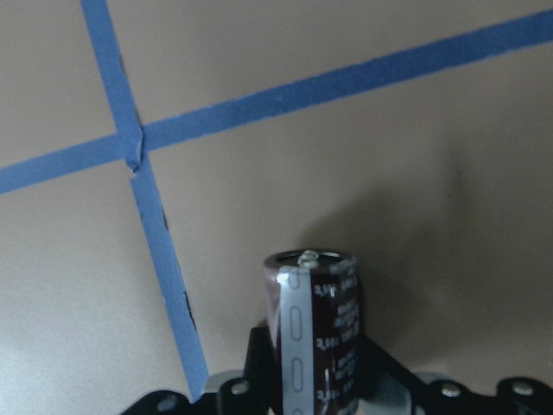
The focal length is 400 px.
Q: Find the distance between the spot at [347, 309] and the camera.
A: Somewhere near 12.1 centimetres.
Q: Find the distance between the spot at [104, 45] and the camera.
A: Somewhere near 14.9 centimetres.
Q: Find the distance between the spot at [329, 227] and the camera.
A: Somewhere near 14.4 centimetres.
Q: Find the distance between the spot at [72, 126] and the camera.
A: Somewhere near 15.4 centimetres.
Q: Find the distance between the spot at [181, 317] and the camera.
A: Somewhere near 15.7 centimetres.
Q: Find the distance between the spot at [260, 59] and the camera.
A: Somewhere near 14.0 centimetres.
